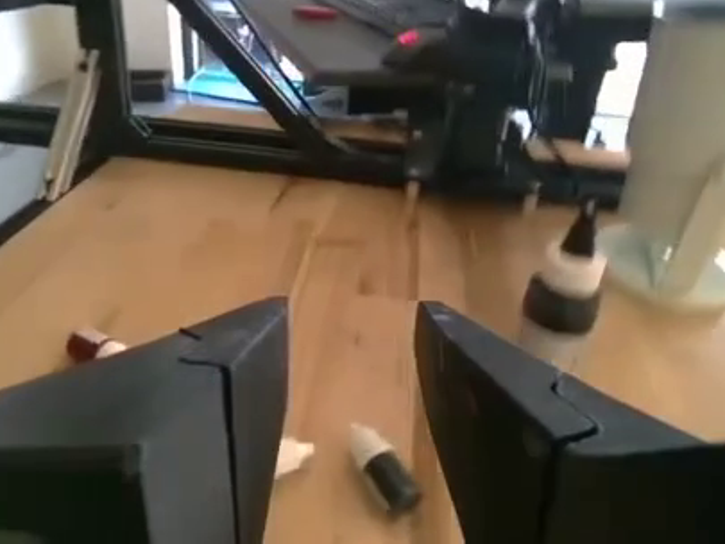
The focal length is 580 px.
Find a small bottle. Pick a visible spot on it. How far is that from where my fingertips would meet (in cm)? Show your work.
Where the fingertips would meet: pixel (360, 323), depth ≈ 10.9 cm
Small bottle: pixel (562, 296), depth ≈ 27.7 cm
Ahead = object depth - fingertip depth = 27.7 - 10.9 = 16.8 cm
Right of the fingertips ≈ 11.3 cm
Down from the fingertips ≈ 1.6 cm
Straight-line distance = √(ahead² + right² + down²) = √(16.8² + 11.3² + 1.6²) = 20.3 cm
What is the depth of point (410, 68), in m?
0.642
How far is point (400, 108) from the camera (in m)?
0.679
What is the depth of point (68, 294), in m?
0.395
